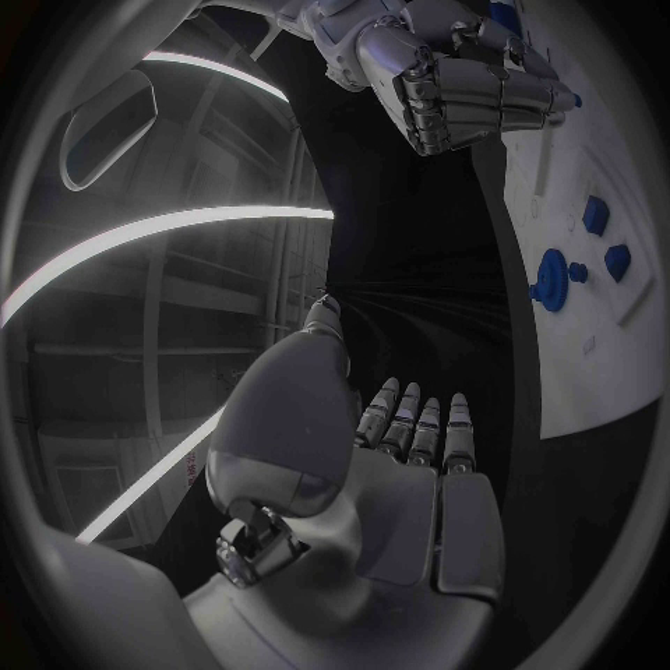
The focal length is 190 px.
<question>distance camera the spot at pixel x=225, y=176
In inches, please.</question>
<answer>64.3 in</answer>
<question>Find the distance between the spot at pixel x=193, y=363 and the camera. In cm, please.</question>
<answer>172.5 cm</answer>
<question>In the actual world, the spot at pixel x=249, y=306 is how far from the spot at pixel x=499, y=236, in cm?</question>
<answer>214.0 cm</answer>
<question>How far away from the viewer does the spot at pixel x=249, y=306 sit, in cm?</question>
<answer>197.2 cm</answer>
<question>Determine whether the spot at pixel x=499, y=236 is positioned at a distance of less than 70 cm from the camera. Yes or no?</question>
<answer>yes</answer>
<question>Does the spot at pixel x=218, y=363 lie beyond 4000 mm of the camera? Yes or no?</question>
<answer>no</answer>
